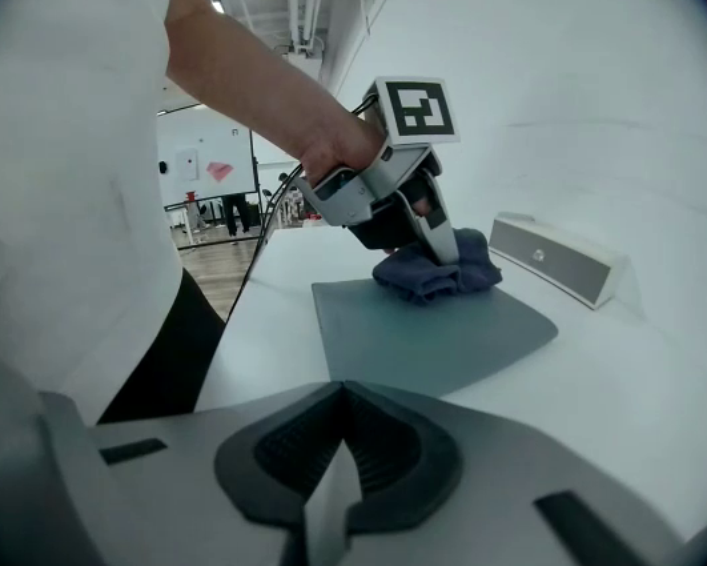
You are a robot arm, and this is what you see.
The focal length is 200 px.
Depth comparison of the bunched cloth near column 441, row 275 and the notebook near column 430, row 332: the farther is the bunched cloth.
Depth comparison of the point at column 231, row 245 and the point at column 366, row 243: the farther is the point at column 231, row 245.
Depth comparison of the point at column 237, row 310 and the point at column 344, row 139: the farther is the point at column 237, row 310.
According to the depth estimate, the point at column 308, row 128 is 14.8cm from the camera.
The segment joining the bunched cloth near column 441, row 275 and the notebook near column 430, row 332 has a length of 6.7cm.
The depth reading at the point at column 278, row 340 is 16.2cm.
